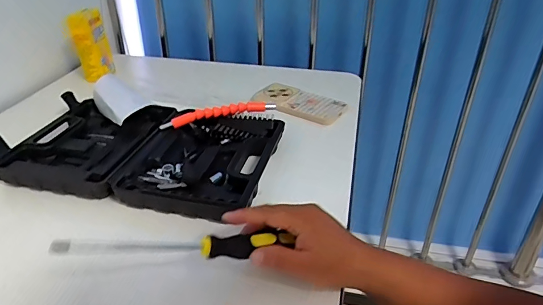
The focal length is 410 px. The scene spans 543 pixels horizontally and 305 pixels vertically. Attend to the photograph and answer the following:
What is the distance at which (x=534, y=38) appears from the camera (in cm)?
89.0

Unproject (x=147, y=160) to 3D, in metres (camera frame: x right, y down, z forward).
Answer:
(-0.162, 0.011, 0.533)

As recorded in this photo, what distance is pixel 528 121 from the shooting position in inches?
40.07

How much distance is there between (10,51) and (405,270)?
118.4cm

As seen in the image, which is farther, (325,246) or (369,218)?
(369,218)

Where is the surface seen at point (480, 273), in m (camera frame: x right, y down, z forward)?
(0.642, 0.371, 1.250)

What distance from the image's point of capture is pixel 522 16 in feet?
2.703

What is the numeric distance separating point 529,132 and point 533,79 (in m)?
0.192

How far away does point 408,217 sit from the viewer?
1.259 meters

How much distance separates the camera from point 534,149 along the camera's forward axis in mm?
1094

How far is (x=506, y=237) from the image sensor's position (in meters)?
1.257

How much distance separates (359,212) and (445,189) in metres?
0.259

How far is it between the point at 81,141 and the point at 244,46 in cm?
53.6

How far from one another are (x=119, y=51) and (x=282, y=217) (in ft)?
2.781

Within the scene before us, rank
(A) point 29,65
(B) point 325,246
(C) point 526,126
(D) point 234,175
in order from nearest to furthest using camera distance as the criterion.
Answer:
(B) point 325,246, (D) point 234,175, (C) point 526,126, (A) point 29,65

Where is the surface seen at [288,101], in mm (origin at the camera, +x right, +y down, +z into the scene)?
(31, -90, 723)

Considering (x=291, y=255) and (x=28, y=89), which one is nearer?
(x=291, y=255)

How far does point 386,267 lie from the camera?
373 millimetres

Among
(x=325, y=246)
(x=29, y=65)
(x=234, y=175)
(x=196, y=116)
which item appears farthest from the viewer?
(x=29, y=65)

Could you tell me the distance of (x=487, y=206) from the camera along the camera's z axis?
1215mm

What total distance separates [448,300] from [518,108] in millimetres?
816

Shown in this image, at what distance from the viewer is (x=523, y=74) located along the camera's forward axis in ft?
3.104

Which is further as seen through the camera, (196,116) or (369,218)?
(369,218)
